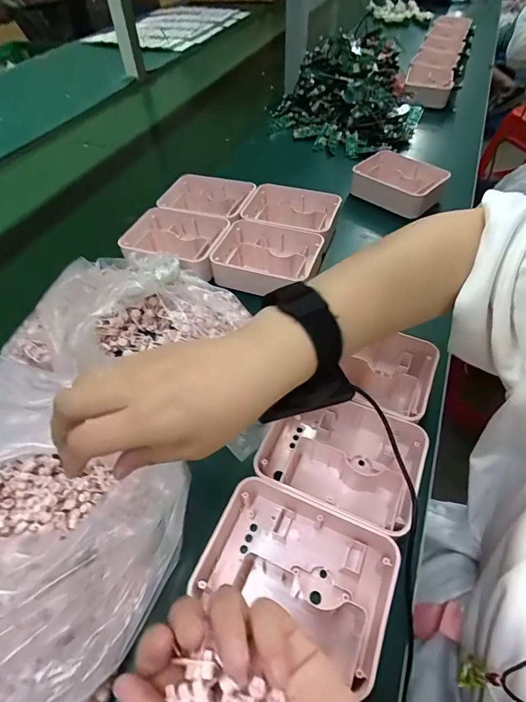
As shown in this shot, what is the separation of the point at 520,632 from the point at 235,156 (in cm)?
78.6

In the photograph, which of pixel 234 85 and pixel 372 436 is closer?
pixel 372 436

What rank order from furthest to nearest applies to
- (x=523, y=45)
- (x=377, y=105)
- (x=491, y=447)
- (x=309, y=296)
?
(x=377, y=105)
(x=523, y=45)
(x=491, y=447)
(x=309, y=296)

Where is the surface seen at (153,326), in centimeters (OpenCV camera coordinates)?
(-12.8, -2.9, 44.5)

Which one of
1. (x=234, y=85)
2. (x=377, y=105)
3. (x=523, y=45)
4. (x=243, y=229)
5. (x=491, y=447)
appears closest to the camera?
(x=491, y=447)

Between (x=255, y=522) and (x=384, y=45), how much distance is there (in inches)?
38.27

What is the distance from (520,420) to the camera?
0.291m

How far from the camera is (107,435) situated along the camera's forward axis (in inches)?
7.68

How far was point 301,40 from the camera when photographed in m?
0.767

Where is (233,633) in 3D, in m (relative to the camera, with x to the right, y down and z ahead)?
(-0.012, 0.118, 0.160)

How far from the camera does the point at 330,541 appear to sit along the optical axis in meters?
0.309

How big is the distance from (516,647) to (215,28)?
4.907 feet

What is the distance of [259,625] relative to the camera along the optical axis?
0.561 feet

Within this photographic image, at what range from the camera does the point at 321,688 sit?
0.165 metres

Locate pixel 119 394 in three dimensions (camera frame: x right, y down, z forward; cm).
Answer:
(-7.7, 2.3, 20.4)

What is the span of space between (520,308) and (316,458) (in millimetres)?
199

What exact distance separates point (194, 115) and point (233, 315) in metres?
0.941

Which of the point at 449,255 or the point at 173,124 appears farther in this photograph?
the point at 173,124

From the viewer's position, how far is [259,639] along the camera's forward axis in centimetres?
16.4

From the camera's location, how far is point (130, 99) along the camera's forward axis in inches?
36.78

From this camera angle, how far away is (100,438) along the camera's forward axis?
195mm

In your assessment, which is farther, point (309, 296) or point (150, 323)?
point (150, 323)

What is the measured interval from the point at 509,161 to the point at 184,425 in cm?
186.4
